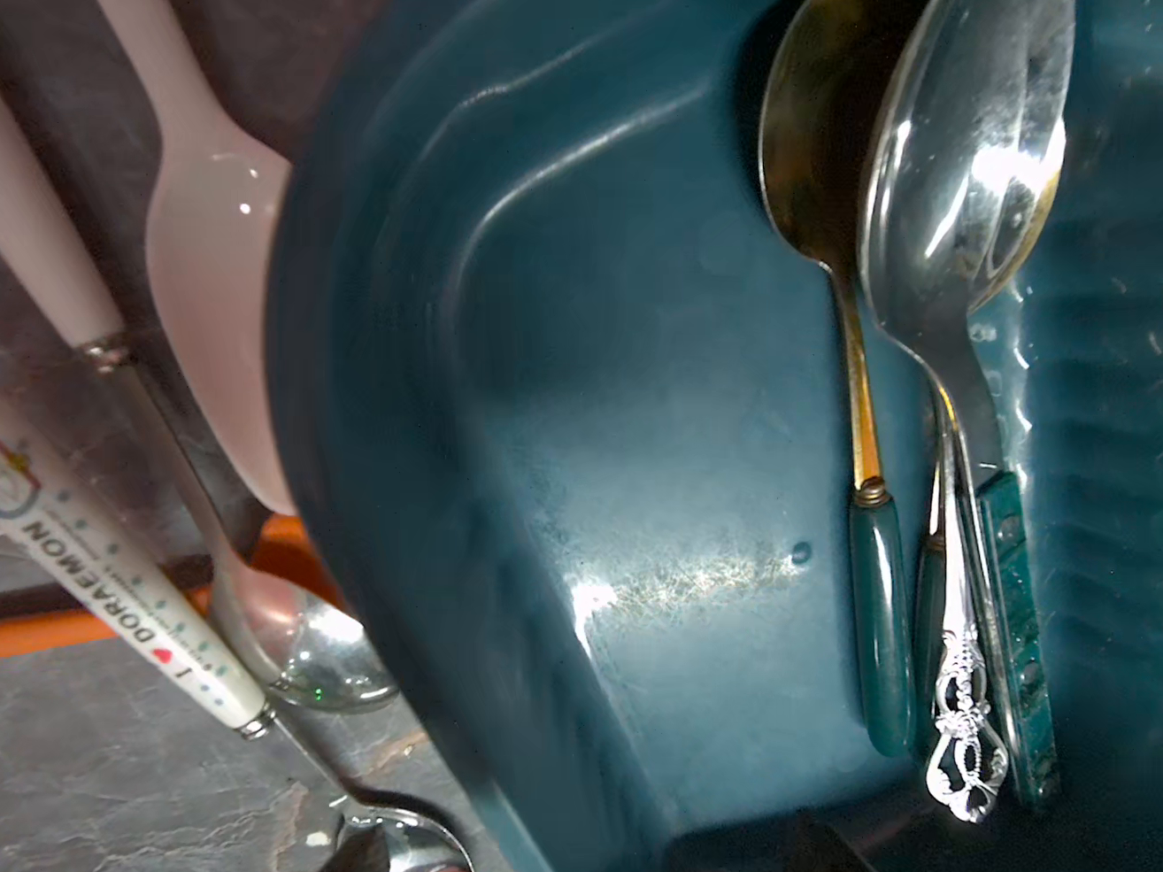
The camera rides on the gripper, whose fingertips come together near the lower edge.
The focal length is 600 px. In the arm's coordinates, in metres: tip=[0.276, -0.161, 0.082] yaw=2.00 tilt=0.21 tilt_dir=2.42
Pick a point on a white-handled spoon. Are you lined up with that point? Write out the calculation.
White-handled spoon: at (211, 221)
Going straight down, the gripper lands at: (547, 645)
Gap right in the image ≈ -0.056 m
Gap up in the image ≈ 0.089 m
Image right, in the arm's axes = (cos(yaw), sin(yaw)) = (cos(2.00), sin(2.00)) = (-0.416, 0.909)
Image up, in the arm's axes = (-sin(yaw), cos(yaw)) = (-0.909, -0.416)
Move = gap right × image right + gap up × image up = -0.056 × (-0.416, 0.909) + 0.089 × (-0.909, -0.416) = (-0.058, -0.088) m
New position = tip + move = (0.276, -0.161) + (-0.058, -0.088) = (0.218, -0.249) m
Length of the move = √((-0.058)² + (-0.088)²) = 0.105 m
Lined up (within 0.02 m)? 0.105 ≥ 0.02, so no
